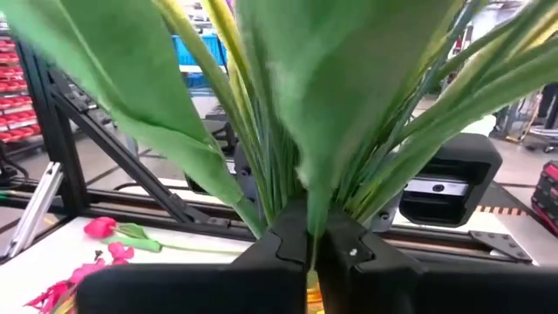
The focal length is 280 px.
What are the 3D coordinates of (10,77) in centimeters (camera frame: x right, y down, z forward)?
(-256.8, -76.1, 262.7)

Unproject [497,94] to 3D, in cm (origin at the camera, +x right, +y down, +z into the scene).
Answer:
(6.7, -2.0, 8.6)

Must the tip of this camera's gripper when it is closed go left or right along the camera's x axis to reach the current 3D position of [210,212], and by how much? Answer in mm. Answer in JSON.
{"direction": "left", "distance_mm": 137}

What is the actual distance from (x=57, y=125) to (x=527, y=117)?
427.6 centimetres

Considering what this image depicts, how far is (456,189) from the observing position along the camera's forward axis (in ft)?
0.553

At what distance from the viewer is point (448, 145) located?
154mm

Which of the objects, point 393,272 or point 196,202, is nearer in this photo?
point 393,272

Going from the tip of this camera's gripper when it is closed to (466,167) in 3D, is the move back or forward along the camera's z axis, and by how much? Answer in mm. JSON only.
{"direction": "forward", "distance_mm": 50}

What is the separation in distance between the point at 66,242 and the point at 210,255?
23.3 cm

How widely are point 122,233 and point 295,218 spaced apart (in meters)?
0.463

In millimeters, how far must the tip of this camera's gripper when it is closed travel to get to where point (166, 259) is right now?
377

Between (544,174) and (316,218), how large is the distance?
2.664m

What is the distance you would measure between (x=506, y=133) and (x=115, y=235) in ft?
13.872

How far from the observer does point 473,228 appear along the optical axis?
483 mm

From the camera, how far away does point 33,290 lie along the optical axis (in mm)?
358

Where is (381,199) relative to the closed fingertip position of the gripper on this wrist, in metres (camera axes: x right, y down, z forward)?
(0.028, -0.002, 0.000)

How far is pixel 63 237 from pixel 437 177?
541mm

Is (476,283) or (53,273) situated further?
(53,273)

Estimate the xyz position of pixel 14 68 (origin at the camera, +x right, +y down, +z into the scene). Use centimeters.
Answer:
(-255.0, -85.1, 265.1)

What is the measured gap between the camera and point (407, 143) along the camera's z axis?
0.331ft

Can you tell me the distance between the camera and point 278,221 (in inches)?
3.11

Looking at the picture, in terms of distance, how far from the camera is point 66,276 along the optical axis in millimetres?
376

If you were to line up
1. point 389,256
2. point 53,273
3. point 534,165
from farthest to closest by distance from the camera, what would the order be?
point 534,165
point 53,273
point 389,256

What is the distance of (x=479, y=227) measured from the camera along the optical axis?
486 millimetres

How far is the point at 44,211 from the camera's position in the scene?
1.474ft

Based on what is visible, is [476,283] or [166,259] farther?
[166,259]

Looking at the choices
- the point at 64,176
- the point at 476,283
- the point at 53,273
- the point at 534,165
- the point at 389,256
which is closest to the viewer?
the point at 476,283
